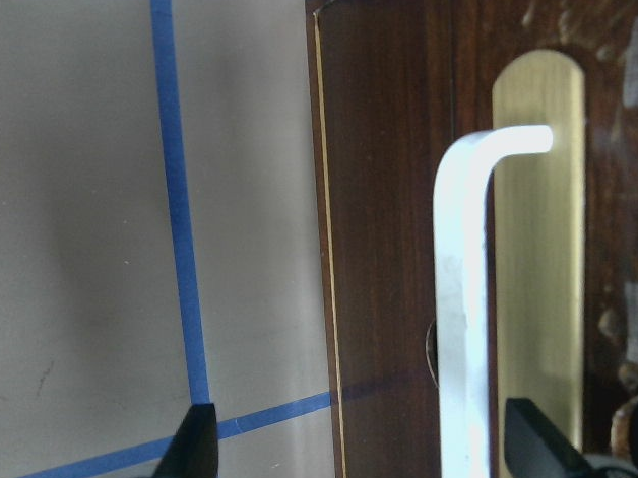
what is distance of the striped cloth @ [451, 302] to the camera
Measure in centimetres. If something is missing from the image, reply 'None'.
None
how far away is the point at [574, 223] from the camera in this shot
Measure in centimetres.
12.9 cm
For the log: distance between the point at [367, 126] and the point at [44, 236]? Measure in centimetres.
15.9 cm
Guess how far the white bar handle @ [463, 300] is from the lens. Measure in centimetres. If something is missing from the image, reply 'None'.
12.7 cm
